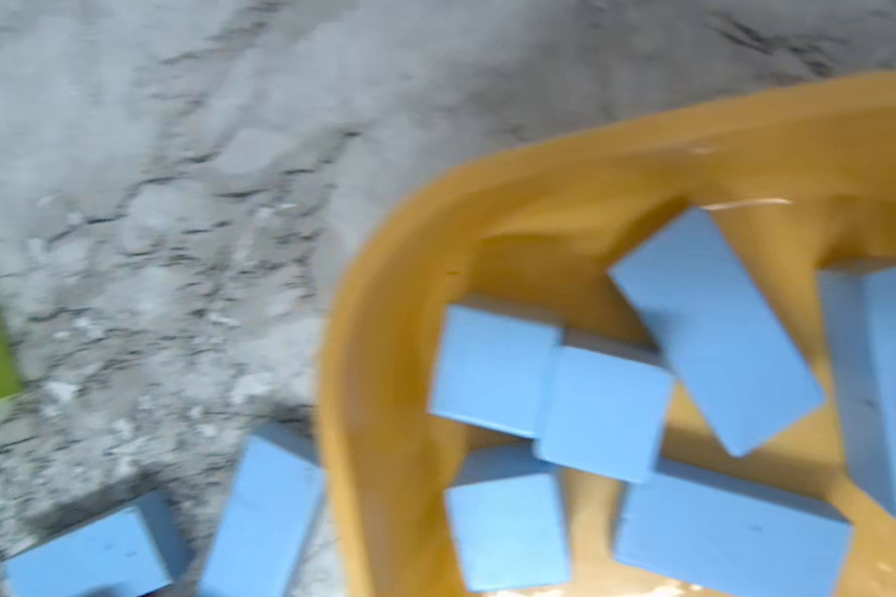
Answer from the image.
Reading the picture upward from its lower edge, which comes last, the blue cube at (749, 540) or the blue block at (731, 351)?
The blue block.
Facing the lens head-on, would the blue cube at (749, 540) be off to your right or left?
Left.
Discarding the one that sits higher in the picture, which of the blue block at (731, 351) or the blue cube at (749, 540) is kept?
The blue cube.
